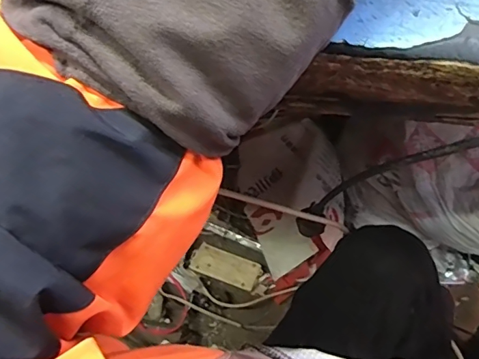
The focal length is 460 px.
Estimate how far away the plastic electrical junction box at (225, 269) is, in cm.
98.0
